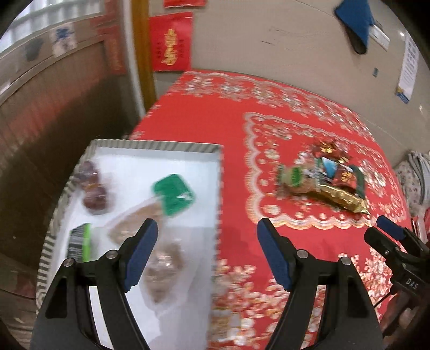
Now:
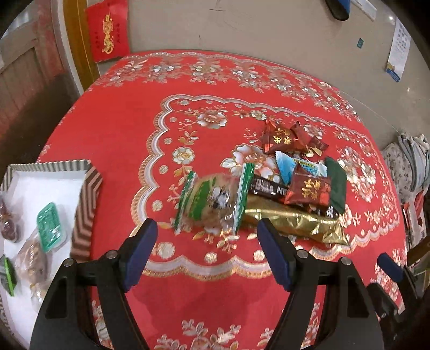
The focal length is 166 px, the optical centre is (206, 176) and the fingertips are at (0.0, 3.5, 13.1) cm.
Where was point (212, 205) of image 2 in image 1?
[306, 177]
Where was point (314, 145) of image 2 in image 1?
[343, 156]
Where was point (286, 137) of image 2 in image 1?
[328, 148]
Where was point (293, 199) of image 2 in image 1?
[337, 183]
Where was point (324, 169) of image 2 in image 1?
[351, 170]
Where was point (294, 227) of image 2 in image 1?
[339, 197]
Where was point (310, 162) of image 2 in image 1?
[343, 165]
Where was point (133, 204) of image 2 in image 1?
[246, 181]
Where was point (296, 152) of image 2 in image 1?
[333, 159]
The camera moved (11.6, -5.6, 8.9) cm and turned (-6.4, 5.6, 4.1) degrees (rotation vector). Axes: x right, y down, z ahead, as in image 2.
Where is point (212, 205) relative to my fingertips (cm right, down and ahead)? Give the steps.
Same point in image 1: (306, 177)
Lens distortion: too large to triangulate
Estimated depth ≈ 13.0 cm
Right of the camera = (x − centre x) × depth / focal length = (212 − 206) × 13.0 / 166 = 0.5 cm
Down from the camera = (y − centre y) × depth / focal length = (205 − 176) × 13.0 / 166 = 2.3 cm
Offset = (right, down, depth) − fingertips = (0.5, 2.3, 13.0) − (0.0, 3.5, 13.1) = (0.5, -1.2, -0.1) cm
Between the fingers? maybe
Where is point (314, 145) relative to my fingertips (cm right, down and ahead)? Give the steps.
Same point in image 1: (343, 156)
Lens distortion: too large to triangulate
Estimated depth ≈ 23.0 cm
Right of the camera ≈ 17.8 cm
Down from the camera ≈ -5.1 cm
Offset = (right, down, depth) − fingertips = (17.8, -5.1, 23.0) − (0.0, 3.5, 13.1) = (17.8, -8.6, 9.9) cm
Between the fingers? no
